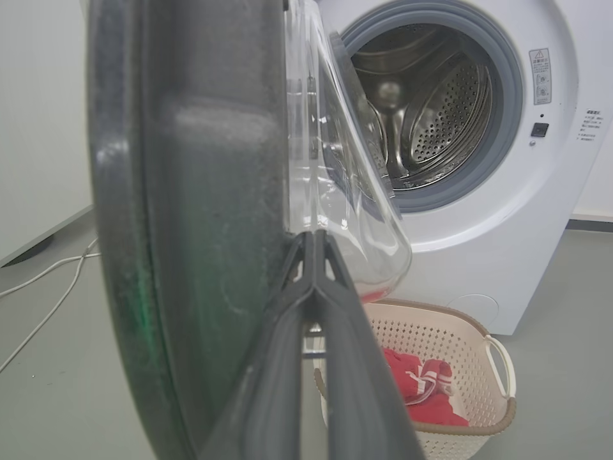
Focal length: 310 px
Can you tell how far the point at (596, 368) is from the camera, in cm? It's about 64.2 cm away.
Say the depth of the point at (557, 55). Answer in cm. Maybe 42.3 cm.
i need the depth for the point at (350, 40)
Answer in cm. Depth: 46.3 cm.
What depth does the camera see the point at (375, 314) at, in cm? Looks like 64.0 cm.
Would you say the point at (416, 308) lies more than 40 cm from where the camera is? Yes.
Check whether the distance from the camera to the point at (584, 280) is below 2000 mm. Yes.
